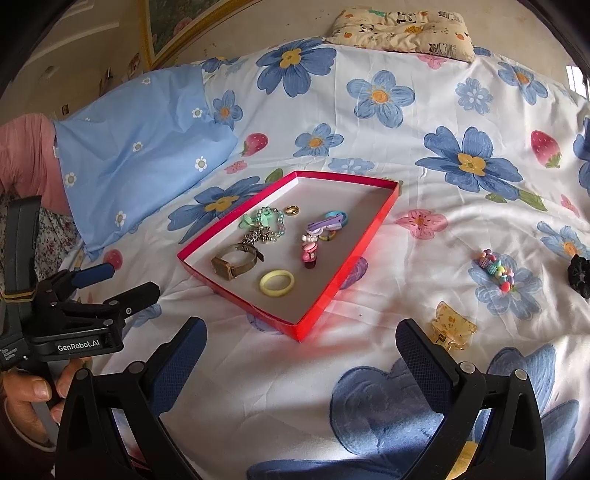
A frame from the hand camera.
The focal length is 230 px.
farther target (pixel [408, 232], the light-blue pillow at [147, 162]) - The light-blue pillow at [147, 162].
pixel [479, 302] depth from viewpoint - 17.2 centimetres.
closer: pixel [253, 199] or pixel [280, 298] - Pixel [280, 298].
